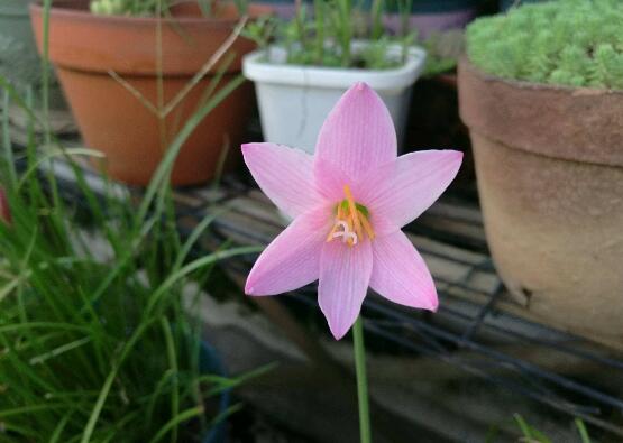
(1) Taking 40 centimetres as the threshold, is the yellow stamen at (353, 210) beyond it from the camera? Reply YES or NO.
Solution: NO
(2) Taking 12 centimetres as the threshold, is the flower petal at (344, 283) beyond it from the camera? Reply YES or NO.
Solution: YES
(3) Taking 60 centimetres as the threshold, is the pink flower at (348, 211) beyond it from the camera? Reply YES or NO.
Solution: NO
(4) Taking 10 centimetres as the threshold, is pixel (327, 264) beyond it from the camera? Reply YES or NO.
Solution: YES
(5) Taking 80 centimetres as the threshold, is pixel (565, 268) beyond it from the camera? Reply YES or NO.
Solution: NO
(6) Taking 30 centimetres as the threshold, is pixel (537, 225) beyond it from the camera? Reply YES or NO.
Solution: YES
